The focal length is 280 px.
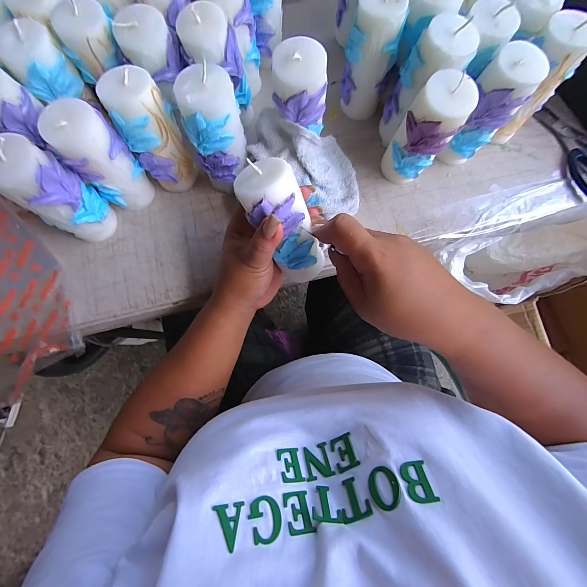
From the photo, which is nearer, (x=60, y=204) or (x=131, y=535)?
(x=131, y=535)

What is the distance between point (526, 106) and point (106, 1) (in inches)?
17.09

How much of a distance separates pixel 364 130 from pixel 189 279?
282 millimetres

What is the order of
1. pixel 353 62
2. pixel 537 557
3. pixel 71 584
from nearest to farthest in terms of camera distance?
pixel 537 557 < pixel 71 584 < pixel 353 62

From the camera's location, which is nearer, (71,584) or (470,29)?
(71,584)

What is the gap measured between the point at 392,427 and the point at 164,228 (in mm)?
305

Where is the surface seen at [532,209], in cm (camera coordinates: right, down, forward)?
(28.9, -10.2, 33.3)

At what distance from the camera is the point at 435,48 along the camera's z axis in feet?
0.778

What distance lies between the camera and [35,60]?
24.1 centimetres

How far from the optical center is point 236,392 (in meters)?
0.407

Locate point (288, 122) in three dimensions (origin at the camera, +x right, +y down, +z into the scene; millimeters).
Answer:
(-5, -164, 265)

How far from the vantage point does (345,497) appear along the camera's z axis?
175mm

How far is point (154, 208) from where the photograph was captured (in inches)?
12.78

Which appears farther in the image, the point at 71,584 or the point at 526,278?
the point at 526,278

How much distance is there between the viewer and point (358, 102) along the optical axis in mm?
326

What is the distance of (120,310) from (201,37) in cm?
27.5

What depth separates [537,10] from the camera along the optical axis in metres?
0.252

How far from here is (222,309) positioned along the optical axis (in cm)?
26.2

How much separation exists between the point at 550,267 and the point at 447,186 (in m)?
0.282

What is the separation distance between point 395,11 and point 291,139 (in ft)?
0.471

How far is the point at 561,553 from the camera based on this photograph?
13.5 centimetres

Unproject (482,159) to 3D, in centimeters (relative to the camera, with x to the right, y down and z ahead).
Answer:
(23.5, -16.7, 34.3)

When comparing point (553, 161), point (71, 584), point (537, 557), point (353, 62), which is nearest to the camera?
point (537, 557)
